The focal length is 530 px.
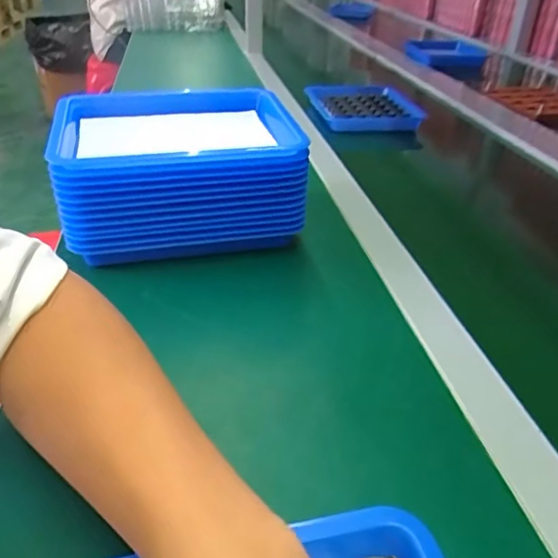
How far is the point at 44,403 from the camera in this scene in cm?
25.1

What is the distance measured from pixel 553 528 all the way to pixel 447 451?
0.212ft

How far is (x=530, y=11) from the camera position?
1207 mm

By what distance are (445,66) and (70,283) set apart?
1335 millimetres

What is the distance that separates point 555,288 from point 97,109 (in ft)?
3.747

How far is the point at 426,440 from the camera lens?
326mm

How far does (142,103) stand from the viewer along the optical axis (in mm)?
519

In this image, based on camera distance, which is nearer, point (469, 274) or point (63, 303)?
point (63, 303)

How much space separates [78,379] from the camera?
0.800 feet

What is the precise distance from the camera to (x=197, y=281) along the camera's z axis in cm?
47.3

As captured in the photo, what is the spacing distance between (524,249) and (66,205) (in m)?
1.124

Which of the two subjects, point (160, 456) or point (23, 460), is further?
point (23, 460)

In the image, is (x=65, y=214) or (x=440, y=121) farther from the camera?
(x=440, y=121)

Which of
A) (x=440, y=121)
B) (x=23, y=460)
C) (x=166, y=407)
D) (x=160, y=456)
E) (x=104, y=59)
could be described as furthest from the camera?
(x=104, y=59)

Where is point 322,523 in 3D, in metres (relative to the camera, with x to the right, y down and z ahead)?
(0.020, 0.114, 0.246)

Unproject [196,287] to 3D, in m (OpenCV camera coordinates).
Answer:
(-0.073, 0.007, 0.465)

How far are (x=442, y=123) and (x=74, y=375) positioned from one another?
1119 mm

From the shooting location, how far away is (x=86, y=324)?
0.273 m

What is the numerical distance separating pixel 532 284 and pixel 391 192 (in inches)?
16.57

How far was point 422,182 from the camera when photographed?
125.5cm

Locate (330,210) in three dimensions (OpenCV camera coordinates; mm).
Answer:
(60, -79, 615)

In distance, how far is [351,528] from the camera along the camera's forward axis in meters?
0.246

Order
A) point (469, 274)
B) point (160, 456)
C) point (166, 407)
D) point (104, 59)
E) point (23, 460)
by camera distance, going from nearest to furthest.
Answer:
point (160, 456) < point (166, 407) < point (23, 460) < point (469, 274) < point (104, 59)
